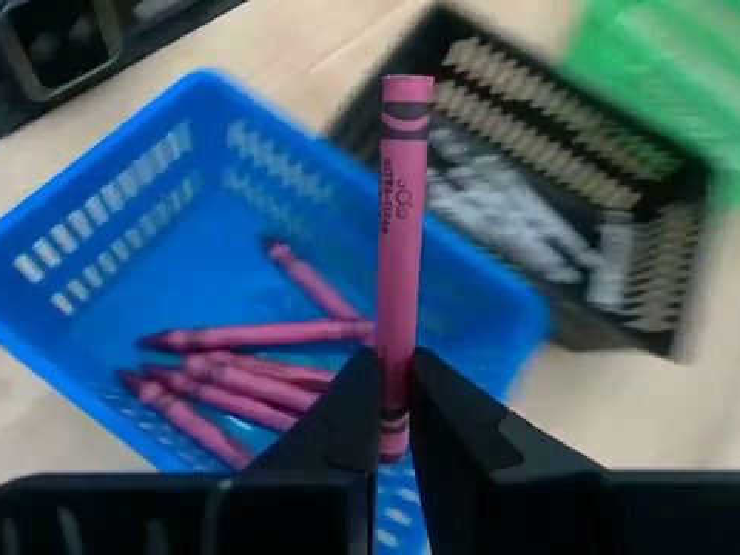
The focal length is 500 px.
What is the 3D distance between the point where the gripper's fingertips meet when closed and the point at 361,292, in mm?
110

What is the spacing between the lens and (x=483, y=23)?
229 mm

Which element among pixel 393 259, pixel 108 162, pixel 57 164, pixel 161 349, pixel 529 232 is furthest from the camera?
pixel 529 232

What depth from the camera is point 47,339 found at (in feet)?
0.572

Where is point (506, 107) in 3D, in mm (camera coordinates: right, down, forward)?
(68, -85, 252)

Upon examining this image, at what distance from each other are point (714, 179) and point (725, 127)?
0.165ft

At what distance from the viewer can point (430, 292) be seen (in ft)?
0.653

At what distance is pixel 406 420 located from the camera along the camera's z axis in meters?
0.100

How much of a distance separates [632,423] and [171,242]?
21.9 cm

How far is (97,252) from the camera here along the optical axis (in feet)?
0.583

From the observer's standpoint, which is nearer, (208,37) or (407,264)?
(407,264)

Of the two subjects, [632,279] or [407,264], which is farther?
[632,279]

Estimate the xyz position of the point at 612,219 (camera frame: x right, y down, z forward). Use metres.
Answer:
(0.124, -0.030, 0.260)

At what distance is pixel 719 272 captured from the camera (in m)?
0.281

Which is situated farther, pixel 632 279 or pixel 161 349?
pixel 632 279

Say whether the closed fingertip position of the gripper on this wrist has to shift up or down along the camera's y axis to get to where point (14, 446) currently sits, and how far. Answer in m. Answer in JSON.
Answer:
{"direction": "down", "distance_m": 0.039}

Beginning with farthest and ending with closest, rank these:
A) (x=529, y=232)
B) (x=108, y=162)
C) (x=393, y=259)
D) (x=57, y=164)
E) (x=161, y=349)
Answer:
(x=529, y=232) > (x=57, y=164) > (x=161, y=349) > (x=108, y=162) > (x=393, y=259)

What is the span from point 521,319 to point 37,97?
223 mm

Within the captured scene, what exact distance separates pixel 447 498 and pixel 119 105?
234 millimetres

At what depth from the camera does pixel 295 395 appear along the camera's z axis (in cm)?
18.6

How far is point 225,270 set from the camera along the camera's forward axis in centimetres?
20.9

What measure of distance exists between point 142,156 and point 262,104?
0.153 feet

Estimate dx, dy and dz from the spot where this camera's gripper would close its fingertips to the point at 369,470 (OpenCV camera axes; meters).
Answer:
(-0.006, 0.004, -0.050)

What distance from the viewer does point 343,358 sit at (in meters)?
0.206

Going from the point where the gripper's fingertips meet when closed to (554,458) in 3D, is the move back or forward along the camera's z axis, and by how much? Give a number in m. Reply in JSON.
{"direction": "back", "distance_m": 0.048}

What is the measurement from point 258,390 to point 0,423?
0.089m

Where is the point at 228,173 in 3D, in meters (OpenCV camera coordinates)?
(-0.061, -0.045, 0.214)
